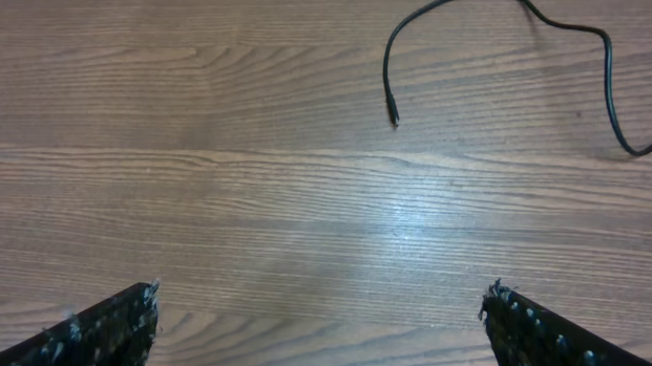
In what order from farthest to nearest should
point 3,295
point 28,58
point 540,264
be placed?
point 28,58 > point 3,295 > point 540,264

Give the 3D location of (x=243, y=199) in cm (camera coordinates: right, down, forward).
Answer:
(-8.3, 1.7, 34.0)

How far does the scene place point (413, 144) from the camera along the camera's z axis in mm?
341

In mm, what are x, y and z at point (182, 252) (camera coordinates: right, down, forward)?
(-141, 68, 332)

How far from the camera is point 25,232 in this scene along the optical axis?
34.7 cm

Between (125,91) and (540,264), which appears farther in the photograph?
(125,91)

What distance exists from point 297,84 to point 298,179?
0.345 ft

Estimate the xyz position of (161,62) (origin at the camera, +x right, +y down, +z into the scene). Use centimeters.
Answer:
(-18.7, -13.7, 38.3)

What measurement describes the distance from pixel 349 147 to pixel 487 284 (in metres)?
0.181

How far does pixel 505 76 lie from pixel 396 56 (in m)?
0.114

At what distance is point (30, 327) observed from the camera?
1.064 ft

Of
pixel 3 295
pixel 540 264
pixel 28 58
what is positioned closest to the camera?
pixel 540 264

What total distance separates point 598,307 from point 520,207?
0.347 feet

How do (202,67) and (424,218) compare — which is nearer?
(424,218)

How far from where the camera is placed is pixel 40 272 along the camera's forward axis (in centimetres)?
33.6

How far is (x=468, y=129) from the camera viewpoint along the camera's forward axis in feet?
1.115

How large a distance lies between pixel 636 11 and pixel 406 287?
37.6 centimetres

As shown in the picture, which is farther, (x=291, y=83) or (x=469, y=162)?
(x=291, y=83)

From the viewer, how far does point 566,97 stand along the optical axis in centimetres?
34.0

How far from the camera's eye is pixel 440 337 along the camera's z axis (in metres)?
0.298

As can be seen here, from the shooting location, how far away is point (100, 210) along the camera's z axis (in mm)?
347

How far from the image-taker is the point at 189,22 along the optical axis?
39.3 centimetres

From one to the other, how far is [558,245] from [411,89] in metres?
0.203
